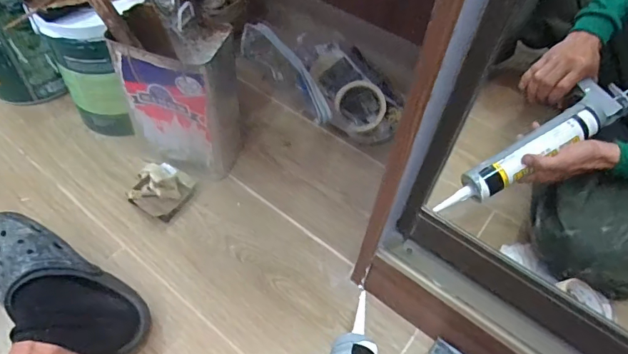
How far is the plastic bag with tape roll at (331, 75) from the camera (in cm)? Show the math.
Edge pixels: (241, 38), (401, 115)
True span ~ 33.8 cm
Apparent span = sqrt((401 - 241)**2 + (115 - 38)**2) = 178 px
Focal length ~ 440 px
Depth = focal length * true span / apparent span = 440 * 33.8 / 178 = 83.6 cm
